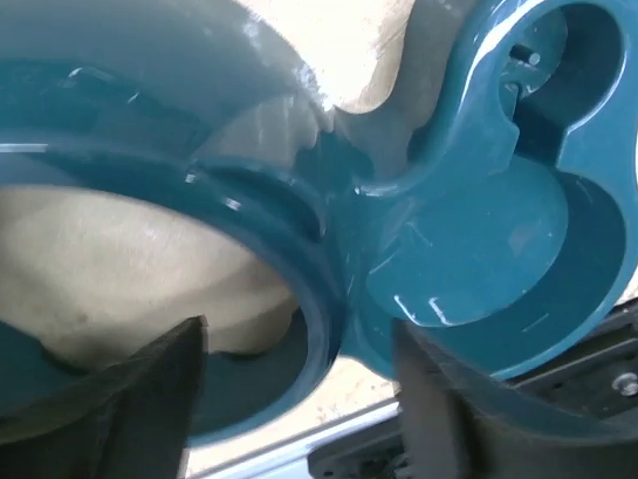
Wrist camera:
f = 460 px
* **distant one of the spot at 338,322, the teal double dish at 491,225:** teal double dish at 491,225
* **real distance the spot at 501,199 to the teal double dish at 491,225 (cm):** 1.2
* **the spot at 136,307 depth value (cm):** 19.6
